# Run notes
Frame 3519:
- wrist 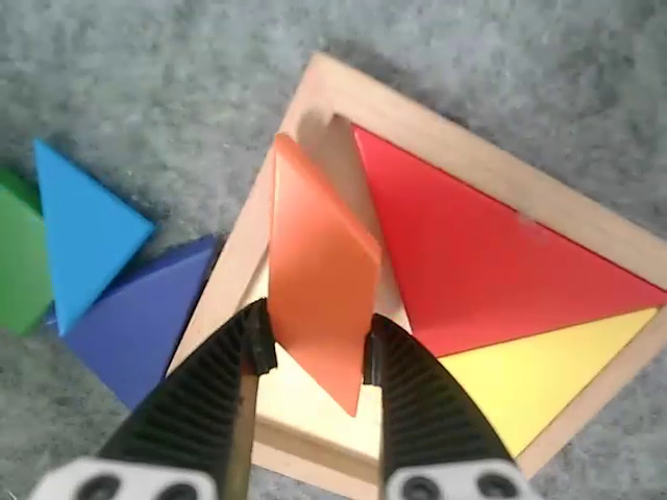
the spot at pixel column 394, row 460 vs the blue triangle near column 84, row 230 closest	The spot at pixel column 394, row 460.
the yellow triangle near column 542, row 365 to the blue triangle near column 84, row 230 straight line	13.5 cm.
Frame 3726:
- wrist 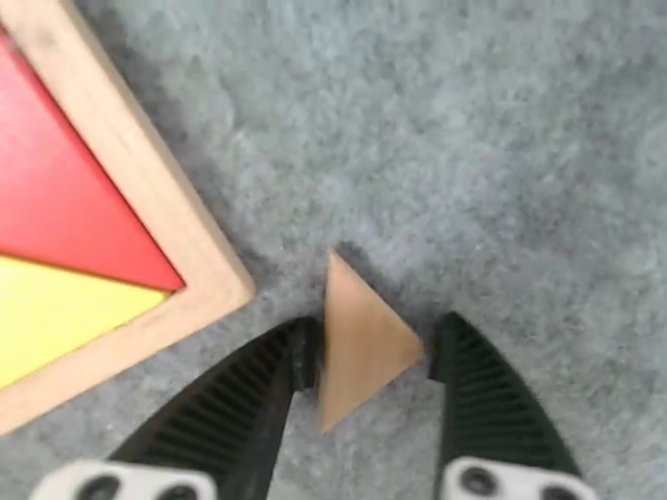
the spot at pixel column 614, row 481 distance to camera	14.6 cm.
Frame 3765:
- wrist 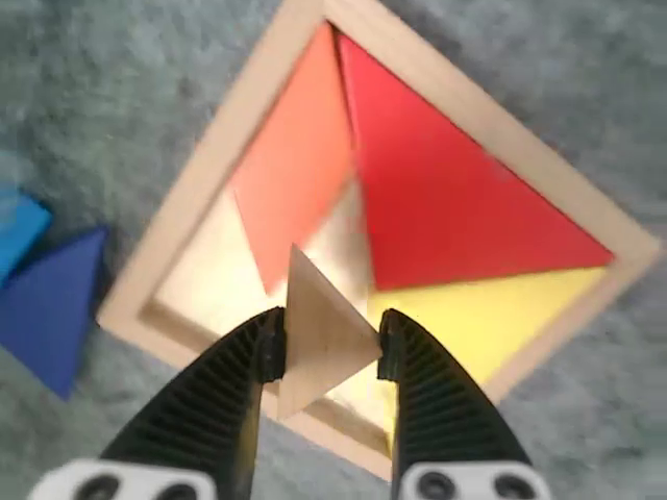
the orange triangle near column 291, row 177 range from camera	13.5 cm.
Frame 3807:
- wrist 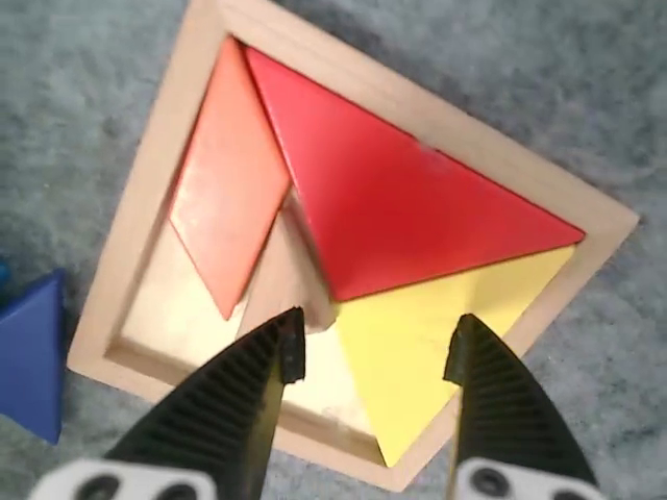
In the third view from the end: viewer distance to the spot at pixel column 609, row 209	11.5 cm.
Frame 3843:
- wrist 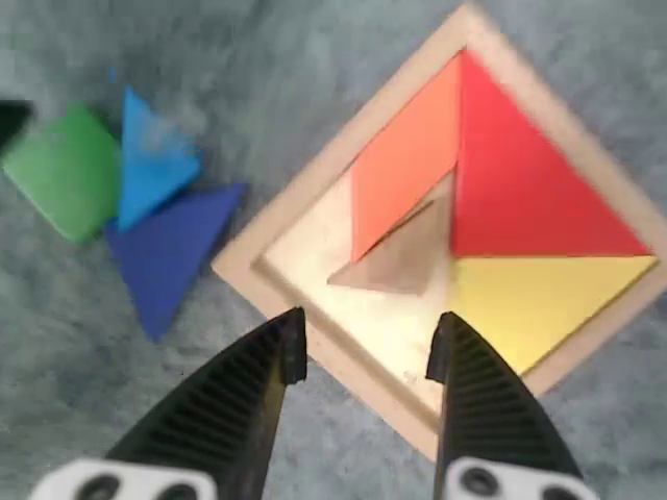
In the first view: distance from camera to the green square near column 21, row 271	12.9 cm.
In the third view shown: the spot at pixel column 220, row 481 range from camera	7.6 cm.
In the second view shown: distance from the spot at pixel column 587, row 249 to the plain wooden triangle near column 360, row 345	6.2 cm.
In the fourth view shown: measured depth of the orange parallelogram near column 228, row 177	12.6 cm.
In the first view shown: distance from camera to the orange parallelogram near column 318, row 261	10.7 cm.
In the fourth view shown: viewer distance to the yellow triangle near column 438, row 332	14.4 cm.
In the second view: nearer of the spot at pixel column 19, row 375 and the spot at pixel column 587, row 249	The spot at pixel column 19, row 375.
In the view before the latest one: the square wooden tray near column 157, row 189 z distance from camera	12.7 cm.
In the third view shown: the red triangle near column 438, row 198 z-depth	13.3 cm.
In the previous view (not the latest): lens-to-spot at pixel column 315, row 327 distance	14.3 cm.
